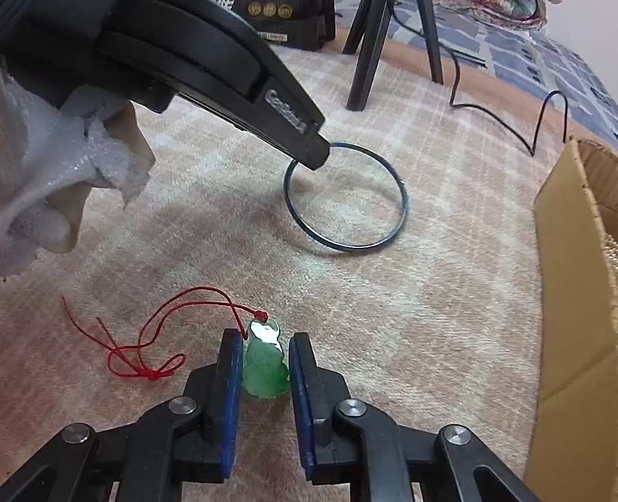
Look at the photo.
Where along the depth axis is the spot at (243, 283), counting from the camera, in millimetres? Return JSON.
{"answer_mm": 159}

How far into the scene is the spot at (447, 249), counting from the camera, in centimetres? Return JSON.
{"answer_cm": 18}

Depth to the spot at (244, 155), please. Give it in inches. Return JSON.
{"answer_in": 9}

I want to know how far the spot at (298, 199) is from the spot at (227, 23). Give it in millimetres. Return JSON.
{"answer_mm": 136}

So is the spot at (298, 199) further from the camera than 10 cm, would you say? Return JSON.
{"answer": true}

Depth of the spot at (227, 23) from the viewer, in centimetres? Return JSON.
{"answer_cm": 6}

